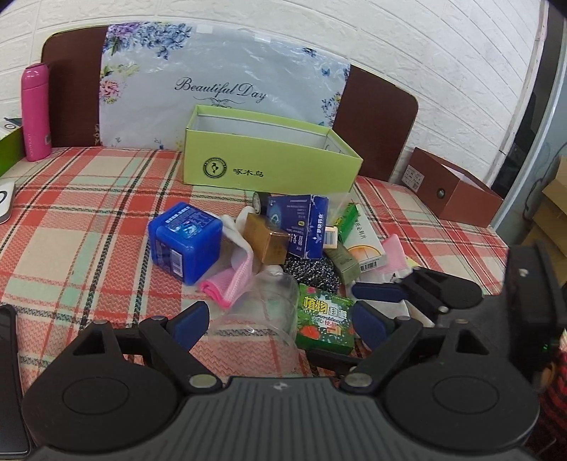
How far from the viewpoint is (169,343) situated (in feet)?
0.252

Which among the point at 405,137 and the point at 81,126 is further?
the point at 405,137

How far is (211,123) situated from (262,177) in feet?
0.595

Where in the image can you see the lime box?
(269, 156)

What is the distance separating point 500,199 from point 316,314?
708mm

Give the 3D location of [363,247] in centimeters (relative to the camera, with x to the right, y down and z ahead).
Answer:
(10.0, 0.9, 30.6)

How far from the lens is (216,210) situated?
35.0cm

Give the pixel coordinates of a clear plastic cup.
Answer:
[273, 301]

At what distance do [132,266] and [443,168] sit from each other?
639mm

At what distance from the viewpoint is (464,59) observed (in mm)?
455

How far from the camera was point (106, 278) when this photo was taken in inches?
8.67

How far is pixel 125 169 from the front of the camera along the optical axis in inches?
14.54

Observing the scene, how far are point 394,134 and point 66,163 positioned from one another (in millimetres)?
709

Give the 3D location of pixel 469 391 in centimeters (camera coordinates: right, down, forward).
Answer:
(4.7, 3.8, 4.5)

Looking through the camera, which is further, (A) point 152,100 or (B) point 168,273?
(A) point 152,100

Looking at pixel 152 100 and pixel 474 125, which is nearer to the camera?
pixel 152 100

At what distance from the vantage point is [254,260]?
26.6 cm

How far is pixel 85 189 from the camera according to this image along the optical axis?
305 mm

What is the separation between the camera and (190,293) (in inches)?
9.47
